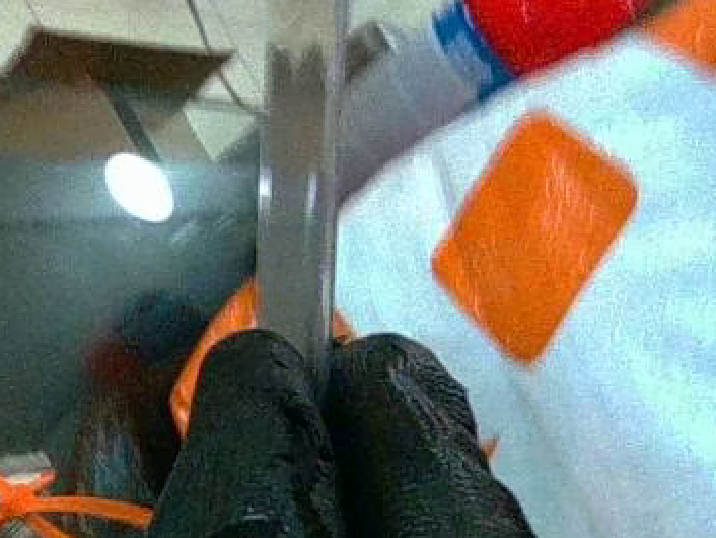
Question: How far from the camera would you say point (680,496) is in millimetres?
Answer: 198 millimeters

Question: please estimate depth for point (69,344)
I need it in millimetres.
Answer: 278 millimeters

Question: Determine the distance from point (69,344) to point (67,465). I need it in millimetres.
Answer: 47 millimeters

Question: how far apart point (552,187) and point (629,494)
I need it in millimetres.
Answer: 85 millimeters

